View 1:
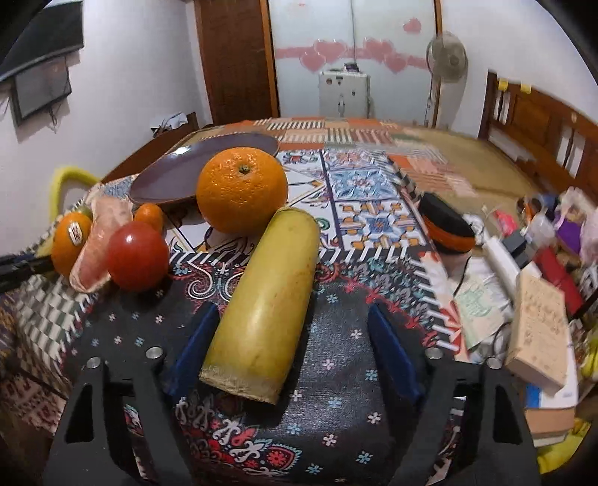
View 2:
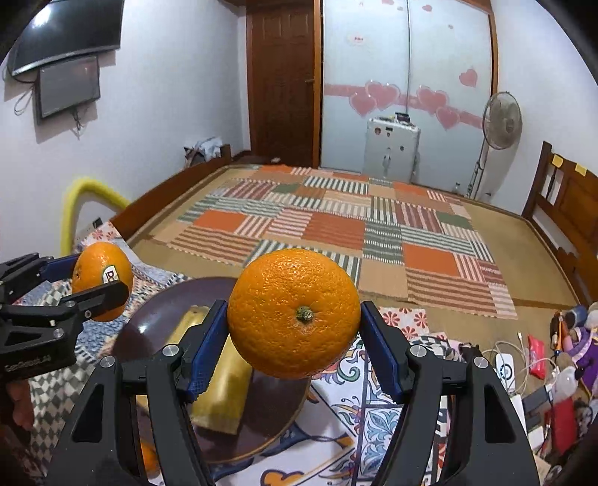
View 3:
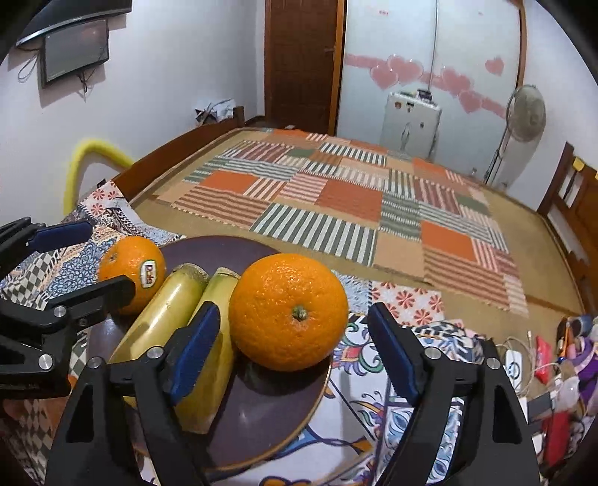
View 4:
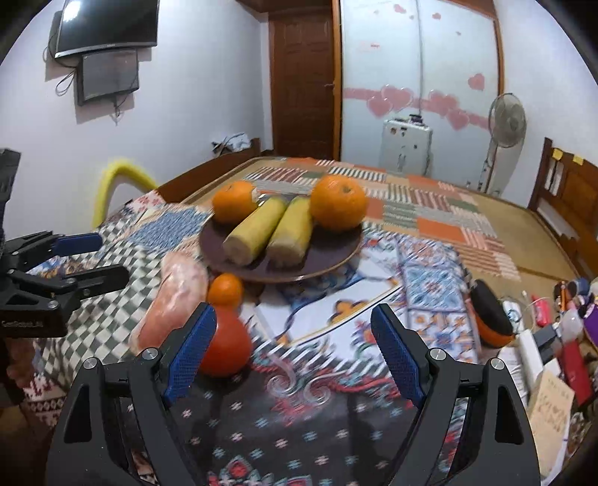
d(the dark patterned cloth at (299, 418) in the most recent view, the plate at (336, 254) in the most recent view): 16.0 centimetres
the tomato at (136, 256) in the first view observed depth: 11.8 centimetres
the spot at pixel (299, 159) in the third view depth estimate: 82.8 centimetres
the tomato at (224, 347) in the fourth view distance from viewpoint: 12.7 centimetres
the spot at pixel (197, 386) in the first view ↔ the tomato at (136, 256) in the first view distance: 8.3 centimetres
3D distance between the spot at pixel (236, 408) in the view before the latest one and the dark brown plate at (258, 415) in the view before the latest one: 1.5 centimetres
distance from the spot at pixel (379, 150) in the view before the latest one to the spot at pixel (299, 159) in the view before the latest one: 42.4 centimetres
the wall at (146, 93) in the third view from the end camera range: 107.0 centimetres
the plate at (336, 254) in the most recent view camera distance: 23.5 centimetres
